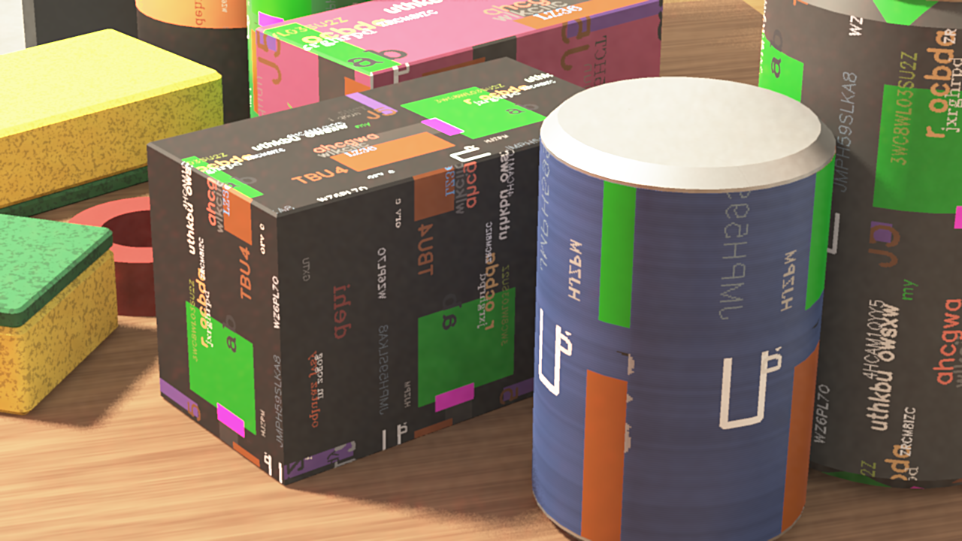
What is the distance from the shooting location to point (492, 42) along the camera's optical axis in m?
0.695

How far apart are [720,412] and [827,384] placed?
6.0 centimetres

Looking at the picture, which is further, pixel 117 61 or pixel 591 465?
pixel 117 61

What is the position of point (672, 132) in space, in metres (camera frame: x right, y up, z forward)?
(0.047, 0.034, 0.521)

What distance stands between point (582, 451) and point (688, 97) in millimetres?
95

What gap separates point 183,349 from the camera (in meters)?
0.606

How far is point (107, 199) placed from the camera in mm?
767

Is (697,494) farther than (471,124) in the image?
No

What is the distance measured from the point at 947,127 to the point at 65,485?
25.4 centimetres

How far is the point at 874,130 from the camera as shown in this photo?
0.538 m

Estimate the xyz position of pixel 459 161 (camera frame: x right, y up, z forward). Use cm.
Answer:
(-0.6, 3.0, 58.2)

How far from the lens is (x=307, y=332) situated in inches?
22.24

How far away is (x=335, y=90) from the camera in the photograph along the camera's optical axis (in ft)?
2.232

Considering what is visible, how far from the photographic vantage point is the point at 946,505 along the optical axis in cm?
57.4

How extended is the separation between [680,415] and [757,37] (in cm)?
45.8

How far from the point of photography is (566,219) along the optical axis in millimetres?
519

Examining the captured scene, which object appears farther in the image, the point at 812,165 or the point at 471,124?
the point at 471,124
